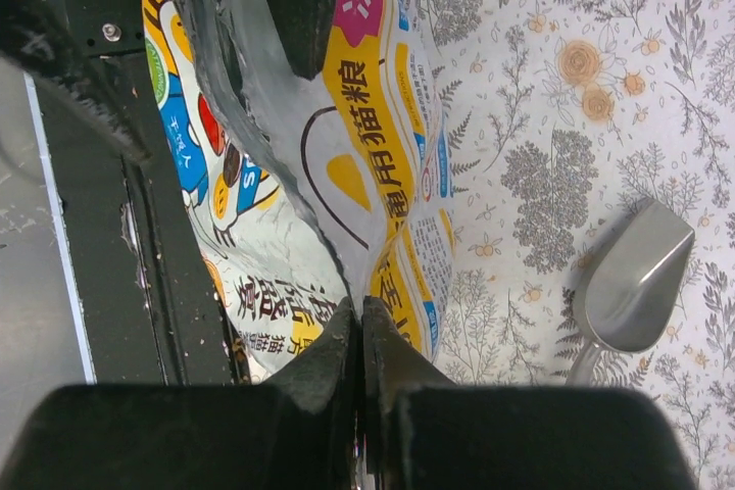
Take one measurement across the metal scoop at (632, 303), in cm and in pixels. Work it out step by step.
Physical size ≈ 8.3 cm
Edge pixels: (582, 278), (667, 320)
Size in the image = √((667 - 582)² + (320 - 278)²) = 95 px
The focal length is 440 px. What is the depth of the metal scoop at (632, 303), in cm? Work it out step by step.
Distance from the camera = focal length × physical size / size in the image = 440 × 8.3 / 95 = 38.4 cm
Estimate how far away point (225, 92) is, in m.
0.12
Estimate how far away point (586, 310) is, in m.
0.37
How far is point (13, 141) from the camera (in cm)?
37.5
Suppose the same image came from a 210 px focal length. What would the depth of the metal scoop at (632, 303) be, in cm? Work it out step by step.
Distance from the camera = focal length × physical size / size in the image = 210 × 8.3 / 95 = 18.3 cm
